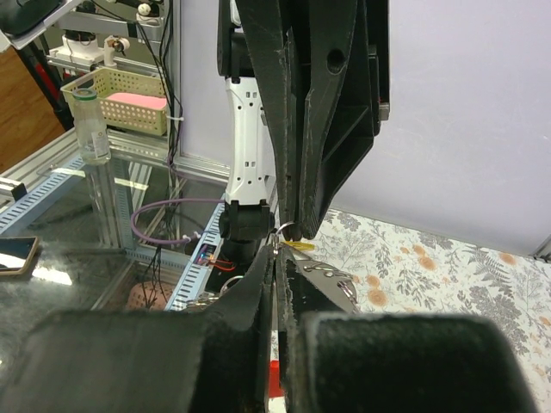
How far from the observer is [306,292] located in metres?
0.094

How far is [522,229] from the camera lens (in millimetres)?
873

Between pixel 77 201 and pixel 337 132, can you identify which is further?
pixel 77 201

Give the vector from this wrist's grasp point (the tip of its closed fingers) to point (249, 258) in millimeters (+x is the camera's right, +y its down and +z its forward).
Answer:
(-54, 72, 484)

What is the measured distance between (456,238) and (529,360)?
14.44 inches

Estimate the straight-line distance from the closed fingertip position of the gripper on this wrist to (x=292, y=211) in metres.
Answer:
0.021

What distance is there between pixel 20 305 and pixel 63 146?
47.3 centimetres

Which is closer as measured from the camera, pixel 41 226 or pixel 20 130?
pixel 41 226

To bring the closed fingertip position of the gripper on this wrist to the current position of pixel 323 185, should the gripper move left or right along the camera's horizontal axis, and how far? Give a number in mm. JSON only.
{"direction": "right", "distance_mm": 23}

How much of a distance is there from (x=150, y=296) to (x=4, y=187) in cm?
38.9

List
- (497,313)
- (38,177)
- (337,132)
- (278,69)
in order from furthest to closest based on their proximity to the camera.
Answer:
(38,177) > (497,313) > (337,132) > (278,69)

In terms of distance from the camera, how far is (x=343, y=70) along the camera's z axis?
14.3 cm

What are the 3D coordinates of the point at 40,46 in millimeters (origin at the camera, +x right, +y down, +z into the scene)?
(-941, -649, 1314)

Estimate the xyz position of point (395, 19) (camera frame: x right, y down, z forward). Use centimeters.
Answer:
(22.4, -36.7, 64.0)

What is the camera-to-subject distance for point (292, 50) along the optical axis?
14.7 cm

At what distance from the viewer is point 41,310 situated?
0.509 meters

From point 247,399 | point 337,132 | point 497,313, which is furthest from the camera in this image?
point 497,313

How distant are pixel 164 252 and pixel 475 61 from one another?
71.6 centimetres

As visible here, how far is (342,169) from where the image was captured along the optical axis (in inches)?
7.34

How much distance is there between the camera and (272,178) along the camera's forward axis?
573 mm

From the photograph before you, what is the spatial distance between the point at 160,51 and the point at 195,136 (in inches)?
8.44

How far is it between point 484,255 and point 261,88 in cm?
85.2

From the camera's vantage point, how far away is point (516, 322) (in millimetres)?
670

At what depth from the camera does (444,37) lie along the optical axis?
64.4cm

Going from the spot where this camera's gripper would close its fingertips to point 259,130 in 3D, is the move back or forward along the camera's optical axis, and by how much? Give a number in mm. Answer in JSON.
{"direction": "forward", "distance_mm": 373}

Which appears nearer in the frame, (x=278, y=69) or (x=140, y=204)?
(x=278, y=69)

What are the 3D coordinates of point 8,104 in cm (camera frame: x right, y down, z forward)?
(-151.7, -59.4, 186.9)
